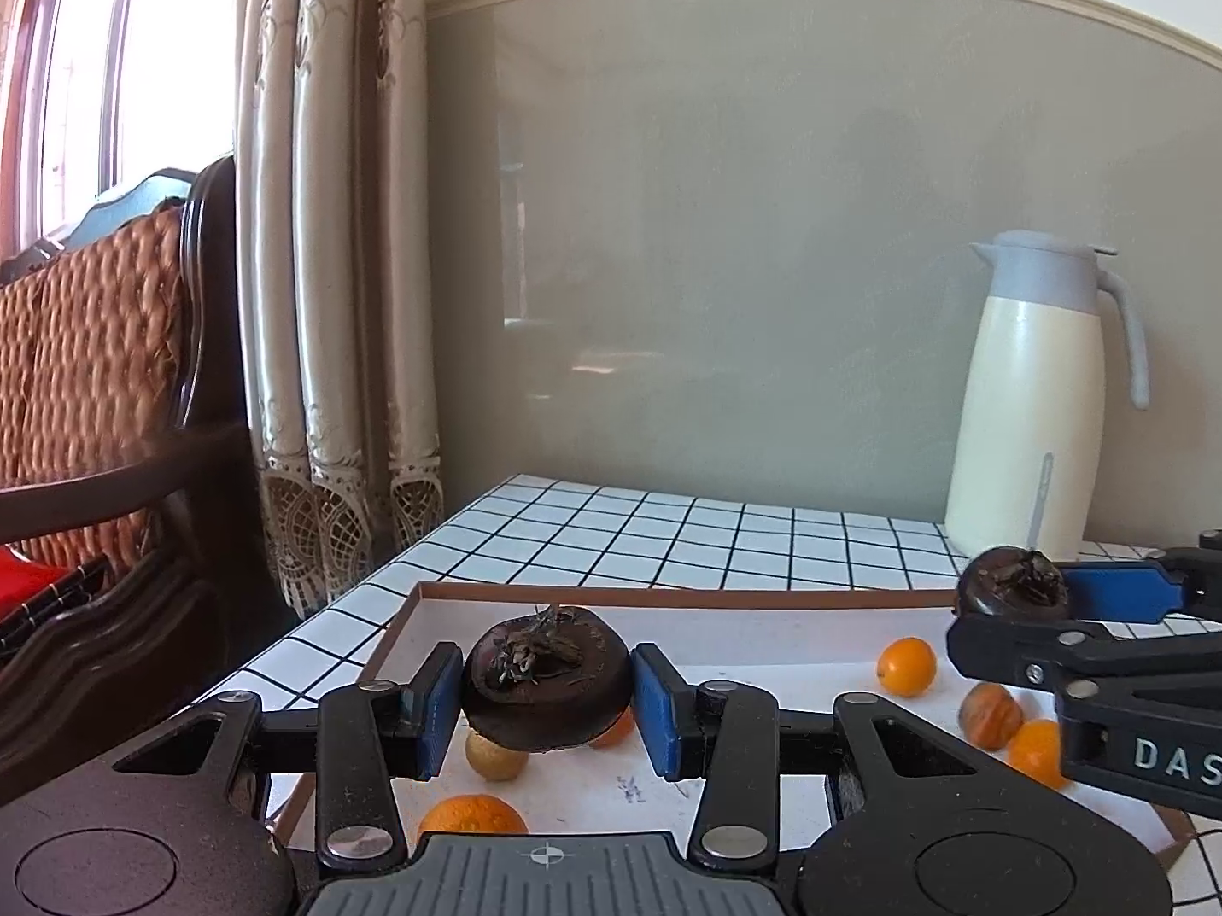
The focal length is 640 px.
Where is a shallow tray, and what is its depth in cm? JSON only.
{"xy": [805, 628], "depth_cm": 32.4}
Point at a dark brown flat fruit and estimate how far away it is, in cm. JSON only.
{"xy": [546, 688], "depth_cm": 12.9}
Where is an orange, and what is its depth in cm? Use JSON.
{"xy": [474, 816], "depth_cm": 19.8}
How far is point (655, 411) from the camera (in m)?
0.629
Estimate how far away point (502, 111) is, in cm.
58.8
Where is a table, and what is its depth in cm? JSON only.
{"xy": [634, 530], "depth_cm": 53.3}
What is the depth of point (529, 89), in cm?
57.0
